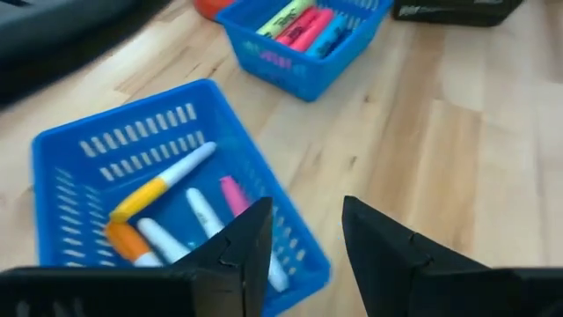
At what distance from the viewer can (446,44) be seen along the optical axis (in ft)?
1.056

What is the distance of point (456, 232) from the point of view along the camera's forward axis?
0.195 metres

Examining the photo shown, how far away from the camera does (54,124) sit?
0.806 ft

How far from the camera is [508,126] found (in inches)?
9.90

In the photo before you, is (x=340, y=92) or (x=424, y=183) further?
(x=340, y=92)

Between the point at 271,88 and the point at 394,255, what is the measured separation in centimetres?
23.2

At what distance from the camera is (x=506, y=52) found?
0.314 metres

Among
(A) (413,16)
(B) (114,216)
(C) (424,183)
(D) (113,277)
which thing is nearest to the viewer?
(D) (113,277)

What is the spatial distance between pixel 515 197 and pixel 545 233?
0.029 meters

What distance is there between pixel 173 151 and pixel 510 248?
0.808 feet

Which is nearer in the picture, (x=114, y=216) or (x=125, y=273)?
(x=125, y=273)

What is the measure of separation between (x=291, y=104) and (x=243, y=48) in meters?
0.068

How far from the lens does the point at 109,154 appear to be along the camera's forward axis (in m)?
0.192

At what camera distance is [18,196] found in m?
0.205

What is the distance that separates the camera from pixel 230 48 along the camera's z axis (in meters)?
0.311

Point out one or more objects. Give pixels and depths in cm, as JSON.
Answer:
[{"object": "blue plastic basket", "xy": [61, 151], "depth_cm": 17.0}]

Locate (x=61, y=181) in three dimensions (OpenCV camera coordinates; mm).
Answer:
(-129, 12, 163)

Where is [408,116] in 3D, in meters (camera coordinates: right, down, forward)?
(0.113, -0.040, 0.256)
